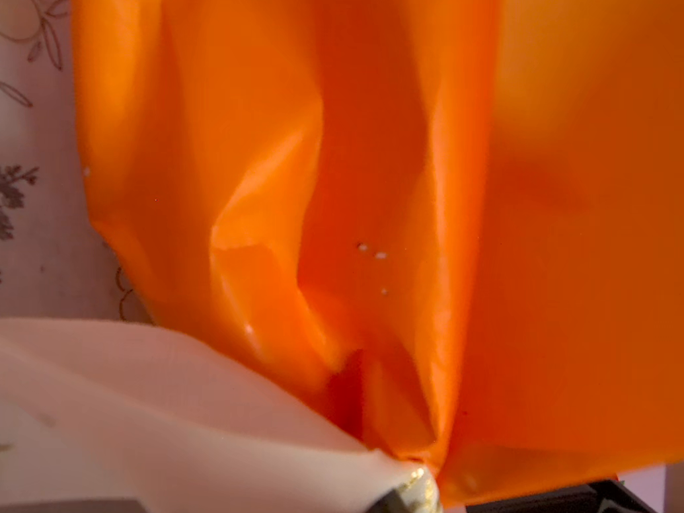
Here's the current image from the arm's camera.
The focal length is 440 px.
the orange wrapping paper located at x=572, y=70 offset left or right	right by 4 cm
